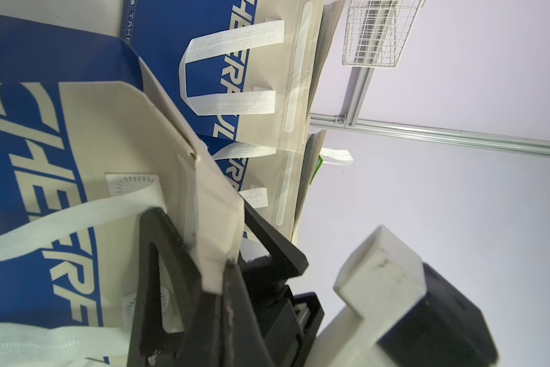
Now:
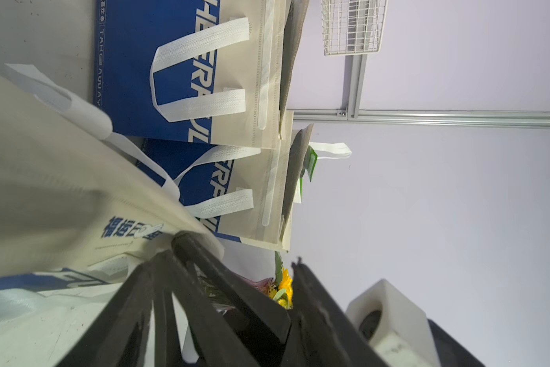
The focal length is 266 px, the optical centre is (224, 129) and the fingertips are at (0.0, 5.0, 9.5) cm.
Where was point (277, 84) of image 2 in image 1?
[307, 89]
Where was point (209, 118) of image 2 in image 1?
[237, 116]
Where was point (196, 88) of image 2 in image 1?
[226, 84]
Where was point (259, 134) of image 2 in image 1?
[285, 136]
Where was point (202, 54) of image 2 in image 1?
[234, 51]
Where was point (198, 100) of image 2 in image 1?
[229, 97]
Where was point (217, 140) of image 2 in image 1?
[242, 138]
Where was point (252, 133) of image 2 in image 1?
[278, 134]
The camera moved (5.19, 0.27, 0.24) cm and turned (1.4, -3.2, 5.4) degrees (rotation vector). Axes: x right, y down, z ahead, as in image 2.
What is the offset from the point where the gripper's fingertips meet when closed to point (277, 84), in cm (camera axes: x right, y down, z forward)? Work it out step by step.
Same point in image 1: (307, 89)
Lens distortion: small
With the camera's turn undone = (307, 89) rotated by (-1.4, 3.2, -5.4) degrees = (319, 86)
Disparity in x = 319 - 277 = 42 px
Pixels from centre = 319 - 224 = 95 px
Depth = (focal length · move right - pixels from centre · move ahead) / disparity = (266 · 5.19 - 95 · 0.24) / 42 = (1380.54 - 22.8) / 42 = 1357.74 / 42 = 32.3 cm
Right of the camera ≈ 6.5 cm
Down from the camera ≈ -5.2 cm
Offset = (right, down, depth) - fingertips = (6.5, -5.2, 32.3) - (0.0, 5.0, 9.5) = (6.5, -10.2, 22.8) cm
Between the fingers? no
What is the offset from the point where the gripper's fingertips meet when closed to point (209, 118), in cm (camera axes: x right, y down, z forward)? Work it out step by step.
Same point in image 1: (237, 116)
Lens distortion: small
With the camera's turn undone = (237, 116) rotated by (-1.4, 3.2, -5.4) degrees = (251, 121)
Disparity in x = 251 - 209 = 42 px
Pixels from centre = 251 - 224 = 27 px
Depth = (focal length · move right - pixels from centre · move ahead) / disparity = (266 · 5.19 - 27 · 0.24) / 42 = (1380.54 - 6.48) / 42 = 1374.06 / 42 = 32.7 cm
Right of the camera ≈ -1.8 cm
Down from the camera ≈ -1.2 cm
Offset = (right, down, depth) - fingertips = (-1.8, -1.2, 32.7) - (0.0, 5.0, 9.5) = (-1.8, -6.2, 23.2) cm
Between the fingers? no
